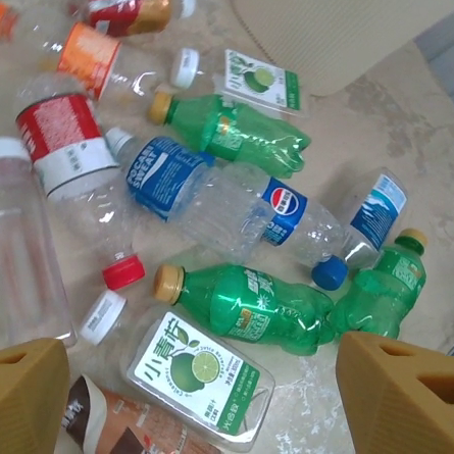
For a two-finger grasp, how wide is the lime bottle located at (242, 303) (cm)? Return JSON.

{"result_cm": 5.7}

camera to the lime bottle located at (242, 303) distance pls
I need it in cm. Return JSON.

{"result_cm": 31.3}

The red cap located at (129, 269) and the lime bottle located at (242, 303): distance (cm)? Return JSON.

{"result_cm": 9.3}

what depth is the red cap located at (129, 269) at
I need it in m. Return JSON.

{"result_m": 0.310}

